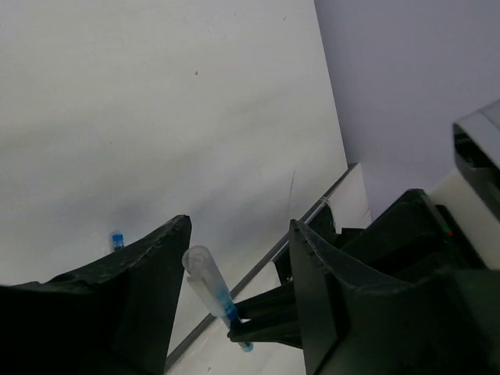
Prompt: In this image, is the blue pen at [205, 280] less than 0.06 m from the tips of the fingers? Reply YES or NO.
Response: YES

